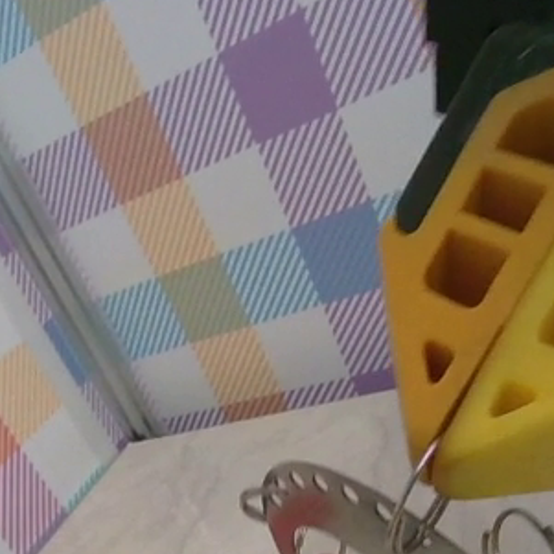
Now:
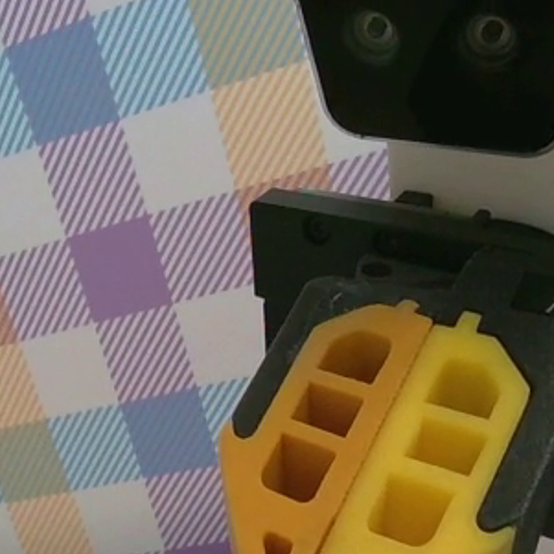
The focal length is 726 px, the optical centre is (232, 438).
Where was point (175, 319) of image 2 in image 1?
[342, 127]
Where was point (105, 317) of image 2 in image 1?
[268, 136]
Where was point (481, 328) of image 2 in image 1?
moved
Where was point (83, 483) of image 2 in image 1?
[262, 316]
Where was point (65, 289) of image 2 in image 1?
[223, 112]
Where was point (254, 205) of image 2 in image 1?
moved
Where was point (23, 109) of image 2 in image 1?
out of view
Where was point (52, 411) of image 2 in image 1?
[224, 245]
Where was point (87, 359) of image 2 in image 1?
[253, 186]
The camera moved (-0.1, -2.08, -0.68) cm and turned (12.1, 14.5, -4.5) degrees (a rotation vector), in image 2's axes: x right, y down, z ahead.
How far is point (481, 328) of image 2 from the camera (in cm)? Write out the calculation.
Same point in image 1: it moved, so can't triangulate
Estimated depth ≈ 12.5 cm
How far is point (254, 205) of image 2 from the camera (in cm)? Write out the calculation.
Same point in image 1: it moved, so can't triangulate
Estimated depth ≈ 15.6 cm
